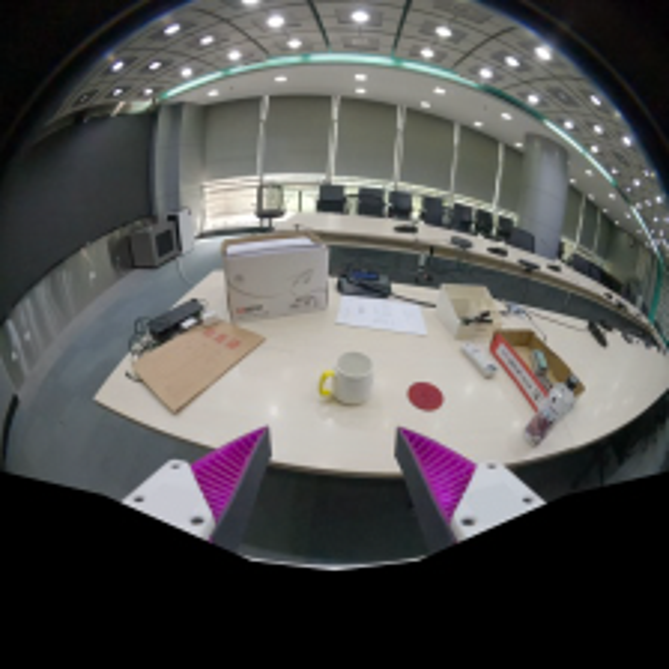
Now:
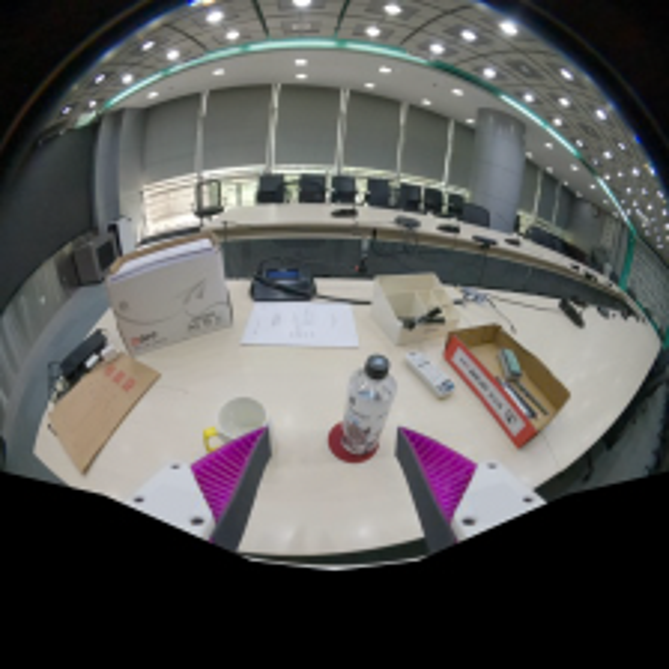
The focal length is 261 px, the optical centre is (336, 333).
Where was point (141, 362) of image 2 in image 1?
[245, 328]
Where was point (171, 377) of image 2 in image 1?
[275, 342]
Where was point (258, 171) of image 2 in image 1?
[318, 180]
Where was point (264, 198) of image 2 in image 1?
[324, 207]
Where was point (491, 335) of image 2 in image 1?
[526, 340]
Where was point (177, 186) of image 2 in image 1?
[238, 186]
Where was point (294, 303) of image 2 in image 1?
[374, 298]
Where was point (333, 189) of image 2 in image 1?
[390, 204]
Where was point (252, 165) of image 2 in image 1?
[312, 174]
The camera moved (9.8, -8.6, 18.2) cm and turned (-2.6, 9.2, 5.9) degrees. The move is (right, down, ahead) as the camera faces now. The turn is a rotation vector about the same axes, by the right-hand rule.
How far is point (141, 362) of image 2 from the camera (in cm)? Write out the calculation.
Match in image 1: (245, 328)
Lens distortion: too large to triangulate
Depth ≈ 52.7 cm
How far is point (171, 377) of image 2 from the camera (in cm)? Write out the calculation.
Match in image 1: (275, 342)
Lens distortion: too large to triangulate
Depth ≈ 50.7 cm
